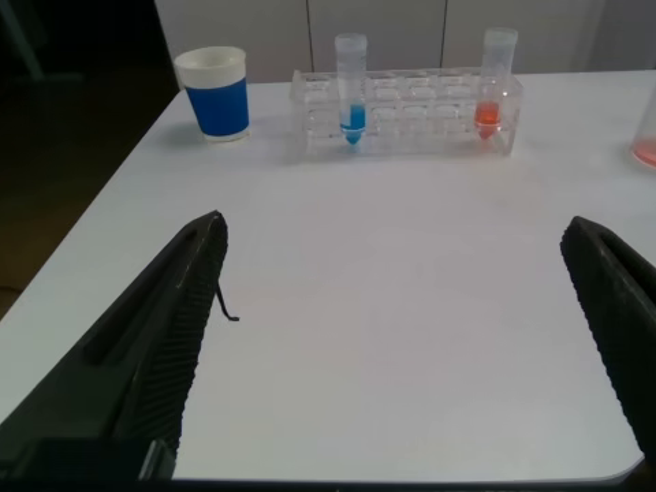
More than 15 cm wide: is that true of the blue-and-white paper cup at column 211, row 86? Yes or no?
No.
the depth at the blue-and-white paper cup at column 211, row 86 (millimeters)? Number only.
479
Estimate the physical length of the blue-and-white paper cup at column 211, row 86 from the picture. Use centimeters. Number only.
11
